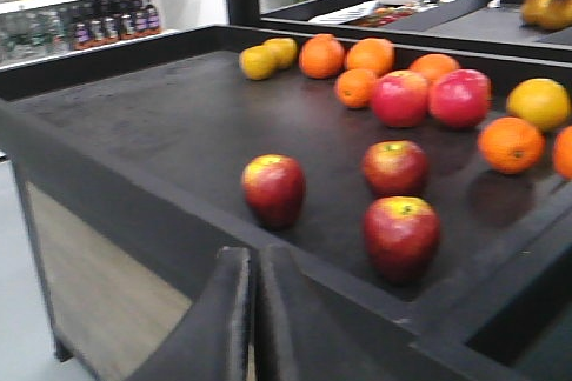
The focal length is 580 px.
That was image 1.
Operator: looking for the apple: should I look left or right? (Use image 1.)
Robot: right
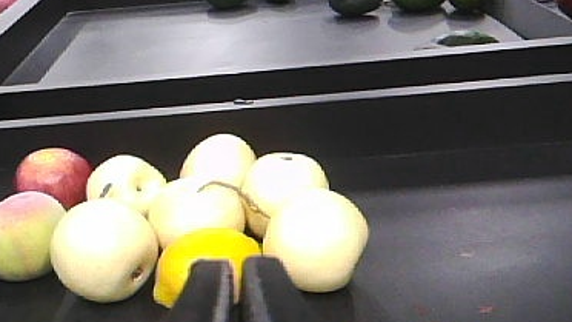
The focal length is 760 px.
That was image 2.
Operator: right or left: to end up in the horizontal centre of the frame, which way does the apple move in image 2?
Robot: right
